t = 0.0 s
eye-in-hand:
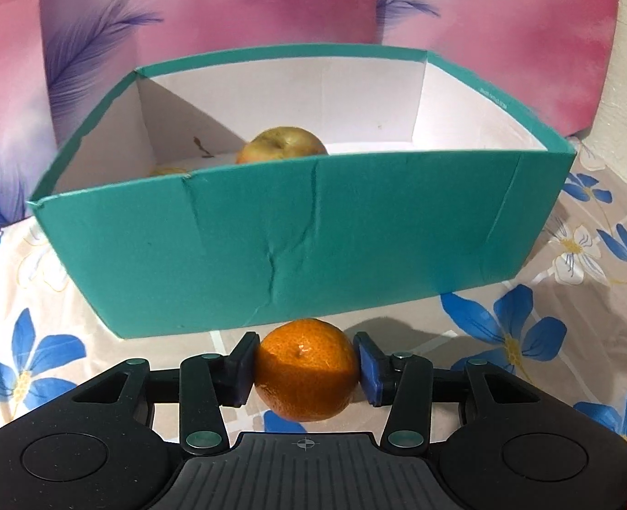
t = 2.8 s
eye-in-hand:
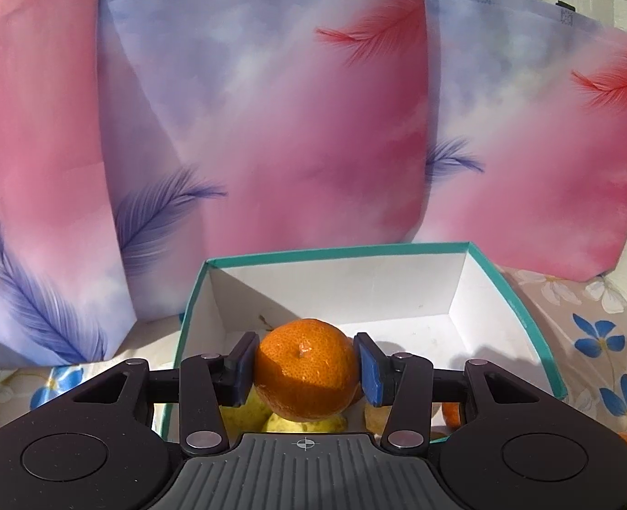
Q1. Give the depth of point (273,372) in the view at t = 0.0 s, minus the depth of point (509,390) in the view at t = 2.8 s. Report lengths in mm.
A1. 44 mm

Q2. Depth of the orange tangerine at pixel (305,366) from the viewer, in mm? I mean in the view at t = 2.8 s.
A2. 111 mm

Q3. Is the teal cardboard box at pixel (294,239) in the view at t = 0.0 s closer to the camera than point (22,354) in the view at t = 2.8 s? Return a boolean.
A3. True

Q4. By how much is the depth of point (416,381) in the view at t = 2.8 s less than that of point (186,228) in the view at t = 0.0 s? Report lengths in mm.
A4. 45 mm

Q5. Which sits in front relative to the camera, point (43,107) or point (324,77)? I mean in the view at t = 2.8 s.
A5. Point (43,107)

